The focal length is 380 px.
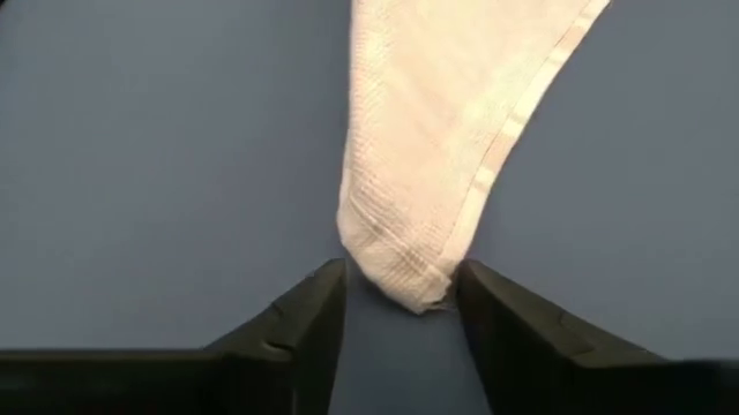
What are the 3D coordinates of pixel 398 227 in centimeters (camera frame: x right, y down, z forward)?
(0.8, 0.6, 11.4)

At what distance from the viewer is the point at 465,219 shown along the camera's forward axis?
0.396 feet

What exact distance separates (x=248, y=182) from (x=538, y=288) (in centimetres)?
9.9

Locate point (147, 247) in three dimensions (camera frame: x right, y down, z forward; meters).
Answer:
(-0.073, 0.012, 0.122)

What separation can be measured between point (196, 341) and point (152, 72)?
0.398 feet

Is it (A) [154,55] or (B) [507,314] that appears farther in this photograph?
(A) [154,55]

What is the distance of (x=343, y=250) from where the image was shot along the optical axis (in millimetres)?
117

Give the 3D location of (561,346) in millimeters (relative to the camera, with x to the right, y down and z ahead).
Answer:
(31, 22, 61)

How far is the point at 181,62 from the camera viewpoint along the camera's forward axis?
0.536 ft

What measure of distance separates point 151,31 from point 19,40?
6.6cm

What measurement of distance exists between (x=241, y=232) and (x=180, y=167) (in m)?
0.039

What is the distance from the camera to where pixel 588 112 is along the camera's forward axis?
0.136m

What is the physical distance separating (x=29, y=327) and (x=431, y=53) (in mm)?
160

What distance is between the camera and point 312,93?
0.149 m

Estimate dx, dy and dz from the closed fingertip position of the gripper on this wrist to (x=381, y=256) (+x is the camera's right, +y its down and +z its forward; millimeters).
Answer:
(-8, -4, 3)

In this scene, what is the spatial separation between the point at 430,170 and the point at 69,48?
179mm

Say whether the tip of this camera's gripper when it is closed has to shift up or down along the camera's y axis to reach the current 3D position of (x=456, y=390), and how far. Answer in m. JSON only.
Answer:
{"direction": "down", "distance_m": 0.029}

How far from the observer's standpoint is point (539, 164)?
127 mm

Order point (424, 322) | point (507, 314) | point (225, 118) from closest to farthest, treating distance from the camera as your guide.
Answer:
point (507, 314) < point (424, 322) < point (225, 118)

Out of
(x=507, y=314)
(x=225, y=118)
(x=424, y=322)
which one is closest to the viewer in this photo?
(x=507, y=314)

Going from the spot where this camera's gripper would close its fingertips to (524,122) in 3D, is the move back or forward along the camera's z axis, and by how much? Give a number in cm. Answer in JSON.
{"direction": "forward", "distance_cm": 2.7}

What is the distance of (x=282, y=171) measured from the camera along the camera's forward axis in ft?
0.433

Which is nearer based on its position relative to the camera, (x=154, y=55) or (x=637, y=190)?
(x=637, y=190)

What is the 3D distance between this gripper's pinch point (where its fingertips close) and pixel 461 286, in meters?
0.015

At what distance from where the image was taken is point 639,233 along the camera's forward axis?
112 millimetres

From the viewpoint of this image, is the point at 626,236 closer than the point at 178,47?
Yes

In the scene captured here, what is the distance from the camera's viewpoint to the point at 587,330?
66mm
